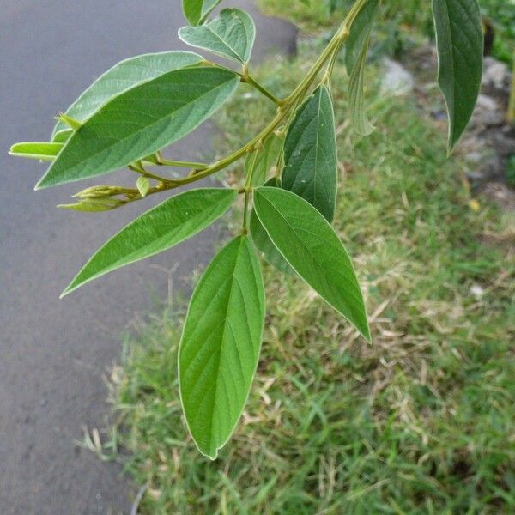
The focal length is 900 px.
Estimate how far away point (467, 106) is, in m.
0.405
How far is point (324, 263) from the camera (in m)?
0.354
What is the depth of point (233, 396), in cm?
35.2
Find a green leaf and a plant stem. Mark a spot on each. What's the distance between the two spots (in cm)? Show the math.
Green leaf: at (221, 346), depth ≈ 35.2 cm
Plant stem: at (183, 164), depth ≈ 36.2 cm
Gap in the image plane ≈ 7.4 cm
Depth gap = 36.2 - 35.2 = 1.0 cm
Distance = sqrt(gap in the image plane^2 + depth gap^2) = sqrt(7.4^2 + 1.0^2) = 7.5 cm
